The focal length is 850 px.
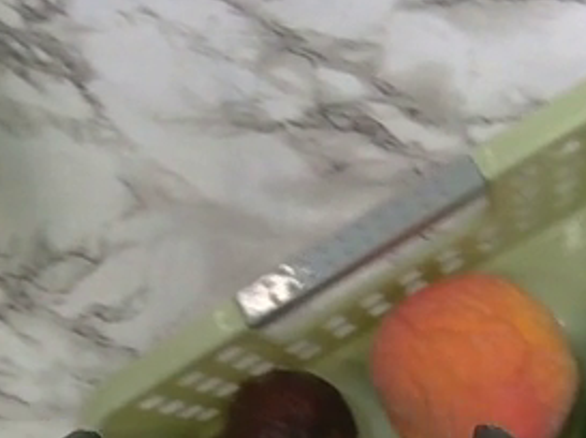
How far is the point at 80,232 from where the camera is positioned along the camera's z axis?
0.360 m

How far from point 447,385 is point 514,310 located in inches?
1.18

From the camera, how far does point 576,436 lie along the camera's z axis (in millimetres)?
283

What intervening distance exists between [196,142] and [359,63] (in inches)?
2.90

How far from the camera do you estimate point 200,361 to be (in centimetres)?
24.7

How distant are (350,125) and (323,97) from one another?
0.017m

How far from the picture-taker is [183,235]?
1.141ft

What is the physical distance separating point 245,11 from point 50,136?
0.099m

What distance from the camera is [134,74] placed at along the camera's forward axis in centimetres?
37.2

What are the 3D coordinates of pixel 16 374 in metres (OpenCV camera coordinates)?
(-0.116, 0.065, 0.351)

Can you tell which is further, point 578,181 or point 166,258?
point 166,258

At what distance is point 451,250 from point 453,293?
0.85 inches

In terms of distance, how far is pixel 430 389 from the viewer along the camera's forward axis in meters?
0.244

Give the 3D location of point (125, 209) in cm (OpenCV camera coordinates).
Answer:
(-7.0, -0.3, 35.7)

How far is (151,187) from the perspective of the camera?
0.357m

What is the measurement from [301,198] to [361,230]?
0.099 metres

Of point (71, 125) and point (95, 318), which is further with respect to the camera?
point (71, 125)

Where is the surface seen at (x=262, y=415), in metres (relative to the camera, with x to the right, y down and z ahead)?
(-0.010, 0.065, 0.274)

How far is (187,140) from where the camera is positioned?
14.09 inches

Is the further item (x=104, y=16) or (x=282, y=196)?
(x=104, y=16)

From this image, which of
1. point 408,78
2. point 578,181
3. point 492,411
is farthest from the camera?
point 408,78

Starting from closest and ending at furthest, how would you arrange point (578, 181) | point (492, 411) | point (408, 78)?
point (492, 411) < point (578, 181) < point (408, 78)

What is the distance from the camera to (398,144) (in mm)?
335
